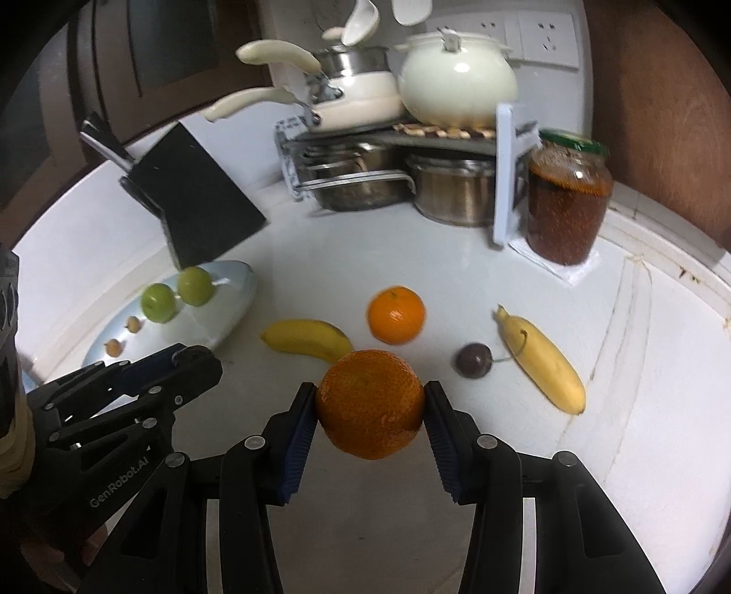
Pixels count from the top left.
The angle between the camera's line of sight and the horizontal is 40°.
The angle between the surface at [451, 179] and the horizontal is 78°.
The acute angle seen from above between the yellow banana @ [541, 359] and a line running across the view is 68°.
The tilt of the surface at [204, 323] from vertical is 88°.
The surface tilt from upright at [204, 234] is 2°.
